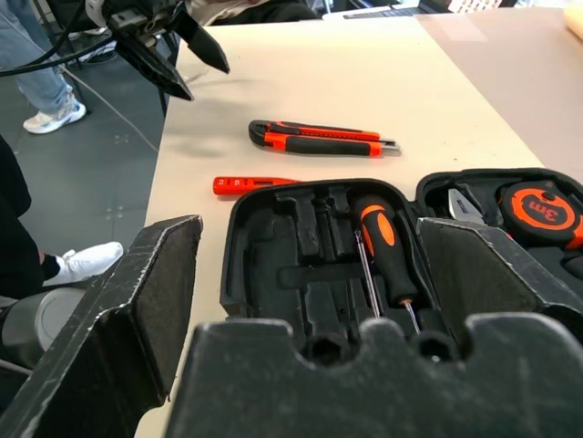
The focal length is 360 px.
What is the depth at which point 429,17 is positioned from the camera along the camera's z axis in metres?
0.617

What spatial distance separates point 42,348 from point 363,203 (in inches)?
12.84

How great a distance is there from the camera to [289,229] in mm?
293

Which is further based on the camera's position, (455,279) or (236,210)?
(236,210)

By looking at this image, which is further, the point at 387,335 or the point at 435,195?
the point at 435,195

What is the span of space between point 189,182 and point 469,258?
30.5 cm

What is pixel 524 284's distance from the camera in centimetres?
6.1

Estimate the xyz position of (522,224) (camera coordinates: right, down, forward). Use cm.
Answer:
(17.3, 0.7, 26.8)

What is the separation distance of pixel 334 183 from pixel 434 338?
244 mm

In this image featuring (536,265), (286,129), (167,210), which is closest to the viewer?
(536,265)

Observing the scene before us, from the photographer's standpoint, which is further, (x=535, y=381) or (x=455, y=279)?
(x=455, y=279)

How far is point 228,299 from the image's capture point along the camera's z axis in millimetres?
228

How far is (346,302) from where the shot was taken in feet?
0.800

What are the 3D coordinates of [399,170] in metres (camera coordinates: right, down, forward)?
(0.107, -0.045, 0.351)

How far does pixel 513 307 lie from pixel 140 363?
0.066m

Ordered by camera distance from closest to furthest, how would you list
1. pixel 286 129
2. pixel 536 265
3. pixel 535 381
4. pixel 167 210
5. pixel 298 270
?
pixel 535 381, pixel 536 265, pixel 298 270, pixel 167 210, pixel 286 129

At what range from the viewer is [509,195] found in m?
0.289

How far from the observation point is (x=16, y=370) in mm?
323

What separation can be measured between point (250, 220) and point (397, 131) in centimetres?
20.4

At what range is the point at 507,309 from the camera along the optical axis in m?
0.064

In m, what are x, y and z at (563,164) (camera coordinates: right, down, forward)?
(0.264, -0.049, 0.348)

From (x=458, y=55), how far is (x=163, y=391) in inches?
23.01

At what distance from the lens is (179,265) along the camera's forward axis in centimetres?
8.1
